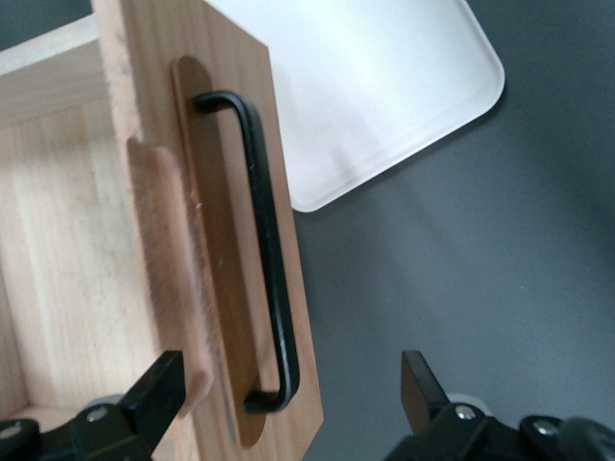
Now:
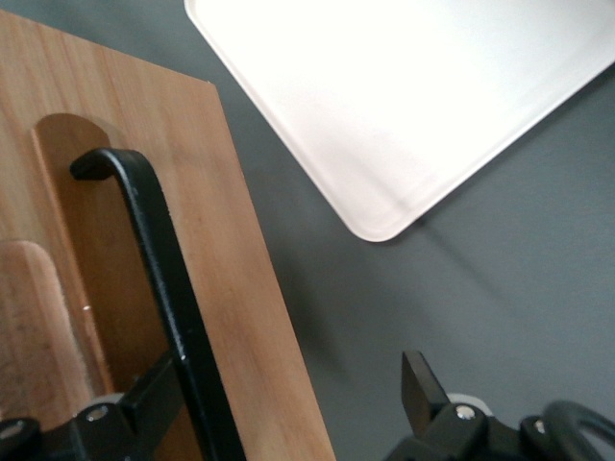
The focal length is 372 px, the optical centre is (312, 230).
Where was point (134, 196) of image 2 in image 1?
moved
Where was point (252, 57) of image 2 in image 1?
hidden
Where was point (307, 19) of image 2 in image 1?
[277, 16]
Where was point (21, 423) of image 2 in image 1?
on the gripper
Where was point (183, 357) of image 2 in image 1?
moved
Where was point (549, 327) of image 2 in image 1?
[412, 294]
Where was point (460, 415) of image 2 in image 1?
on the gripper
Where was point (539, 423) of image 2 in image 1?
on the gripper
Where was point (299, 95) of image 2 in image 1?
hidden
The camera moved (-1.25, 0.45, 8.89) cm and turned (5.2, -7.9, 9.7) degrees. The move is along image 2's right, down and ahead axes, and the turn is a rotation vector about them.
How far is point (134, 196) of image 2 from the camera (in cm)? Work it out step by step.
In image 1: it moved, so can't triangulate
Depth: about 12.9 cm
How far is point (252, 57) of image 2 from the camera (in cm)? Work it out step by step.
In image 1: hidden, so can't triangulate
Depth: about 40.5 cm
